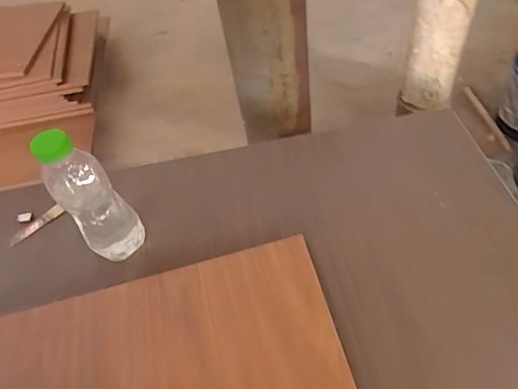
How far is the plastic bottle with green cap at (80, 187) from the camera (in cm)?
52.1
